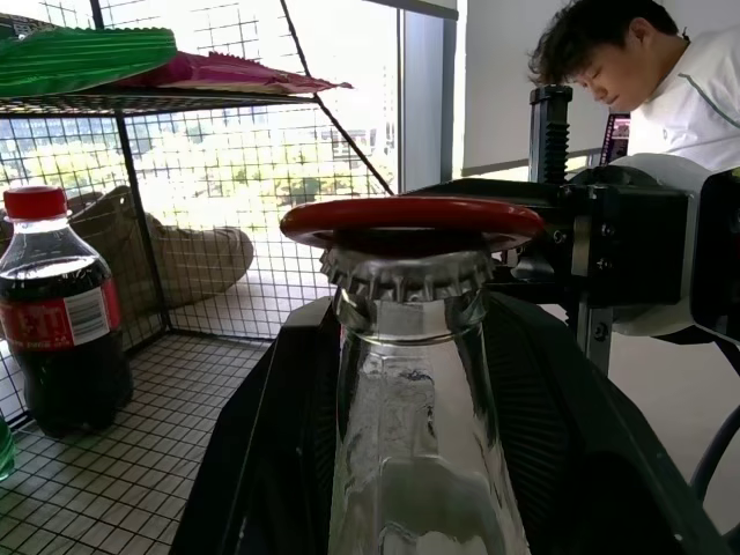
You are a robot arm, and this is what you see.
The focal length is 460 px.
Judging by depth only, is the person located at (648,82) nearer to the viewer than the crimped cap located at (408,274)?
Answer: no
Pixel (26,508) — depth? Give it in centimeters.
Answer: 23.9
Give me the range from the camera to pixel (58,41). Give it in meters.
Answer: 0.132
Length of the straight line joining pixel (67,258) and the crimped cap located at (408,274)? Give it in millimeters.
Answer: 273
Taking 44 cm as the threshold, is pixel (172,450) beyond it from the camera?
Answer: no
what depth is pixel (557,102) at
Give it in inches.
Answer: 6.7
